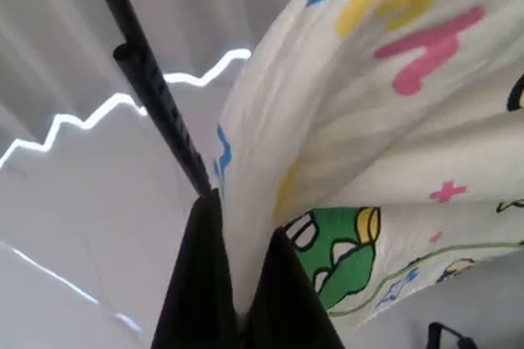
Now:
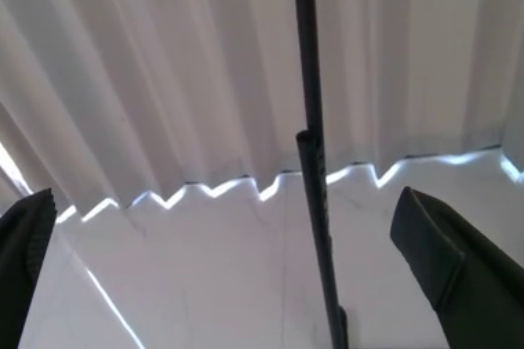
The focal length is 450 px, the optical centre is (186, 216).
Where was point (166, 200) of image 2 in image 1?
[42, 142]
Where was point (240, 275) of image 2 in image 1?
[137, 205]
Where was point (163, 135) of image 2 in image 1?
[9, 69]
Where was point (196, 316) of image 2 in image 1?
[101, 261]
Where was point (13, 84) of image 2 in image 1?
out of view
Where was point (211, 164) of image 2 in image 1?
[74, 94]
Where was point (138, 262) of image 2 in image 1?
[26, 219]
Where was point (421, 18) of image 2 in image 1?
out of view
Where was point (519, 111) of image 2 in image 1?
out of view
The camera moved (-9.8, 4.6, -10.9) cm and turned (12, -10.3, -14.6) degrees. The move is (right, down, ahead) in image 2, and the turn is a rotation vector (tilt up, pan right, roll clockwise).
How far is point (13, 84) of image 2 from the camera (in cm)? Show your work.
Same point in image 1: out of view, so can't triangulate
Estimated depth ~ 133.2 cm
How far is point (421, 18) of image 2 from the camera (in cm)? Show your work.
Same point in image 1: out of view, so can't triangulate
Estimated depth ~ 111.6 cm
